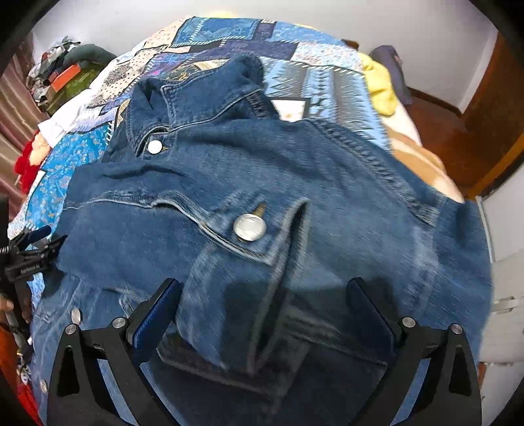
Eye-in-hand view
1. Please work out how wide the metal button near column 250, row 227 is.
16 mm.
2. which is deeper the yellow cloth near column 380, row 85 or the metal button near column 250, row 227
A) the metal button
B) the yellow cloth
B
